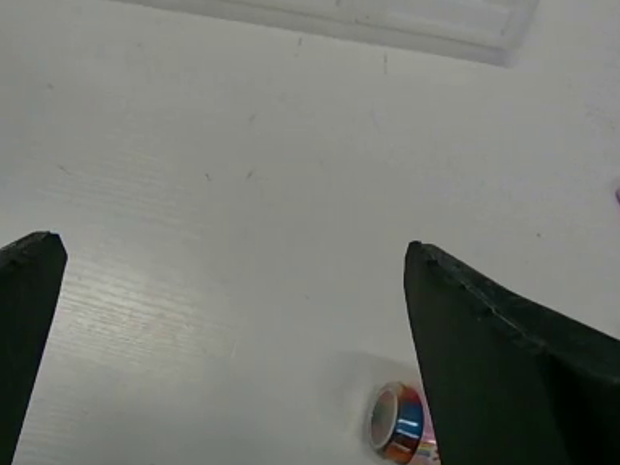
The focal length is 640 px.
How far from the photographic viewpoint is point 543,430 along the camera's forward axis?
0.083 m

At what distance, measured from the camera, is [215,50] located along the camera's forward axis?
1.388ft

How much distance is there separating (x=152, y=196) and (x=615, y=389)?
1.151 ft

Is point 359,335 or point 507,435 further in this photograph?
point 359,335

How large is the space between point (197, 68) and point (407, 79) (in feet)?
0.492

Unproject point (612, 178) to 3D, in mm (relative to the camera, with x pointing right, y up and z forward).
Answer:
(220, 40, 478)

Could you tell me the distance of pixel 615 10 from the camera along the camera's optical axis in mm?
518

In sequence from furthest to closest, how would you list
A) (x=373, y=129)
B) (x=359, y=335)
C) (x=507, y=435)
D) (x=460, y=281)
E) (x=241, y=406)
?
1. (x=373, y=129)
2. (x=359, y=335)
3. (x=241, y=406)
4. (x=460, y=281)
5. (x=507, y=435)

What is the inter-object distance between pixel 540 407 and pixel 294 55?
0.385m

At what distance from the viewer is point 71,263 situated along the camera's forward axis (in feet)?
1.214

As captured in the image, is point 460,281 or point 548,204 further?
point 548,204

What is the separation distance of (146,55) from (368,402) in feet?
0.867

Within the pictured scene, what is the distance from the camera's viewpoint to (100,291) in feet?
1.218

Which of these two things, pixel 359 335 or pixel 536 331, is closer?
pixel 536 331

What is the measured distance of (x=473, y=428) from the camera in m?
0.107

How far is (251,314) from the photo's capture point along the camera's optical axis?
39.1 cm

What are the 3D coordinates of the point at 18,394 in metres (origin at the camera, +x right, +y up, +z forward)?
(-0.059, -0.033, 0.125)

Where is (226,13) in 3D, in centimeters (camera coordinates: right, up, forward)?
(-5.8, 15.3, 43.1)

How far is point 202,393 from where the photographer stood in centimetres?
37.4

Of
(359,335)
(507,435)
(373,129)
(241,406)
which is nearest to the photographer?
(507,435)

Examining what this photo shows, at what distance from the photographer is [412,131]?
44.7 cm

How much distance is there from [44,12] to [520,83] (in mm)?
344

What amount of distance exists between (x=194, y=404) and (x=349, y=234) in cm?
14.3
